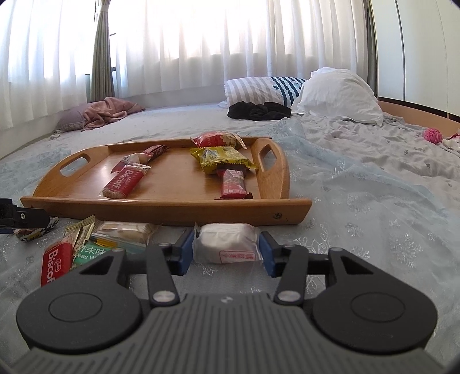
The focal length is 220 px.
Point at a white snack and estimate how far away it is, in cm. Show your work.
Location: (219, 243)
Opposite edges: (227, 223), (227, 263)
Apparent size = 263 - 223 = 40 px
Physical size ≈ 2.7 cm
Depth = focal length × physical size / apparent size = 220 × 2.7 / 40 = 14.8 cm
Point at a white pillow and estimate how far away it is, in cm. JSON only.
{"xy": [336, 94], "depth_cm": 86.2}
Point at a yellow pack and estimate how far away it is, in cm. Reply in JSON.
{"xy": [210, 157], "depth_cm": 29.3}
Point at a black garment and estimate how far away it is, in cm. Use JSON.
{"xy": [270, 110], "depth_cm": 83.5}
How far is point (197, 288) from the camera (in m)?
0.129
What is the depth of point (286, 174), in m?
0.223
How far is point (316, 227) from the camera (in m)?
0.182
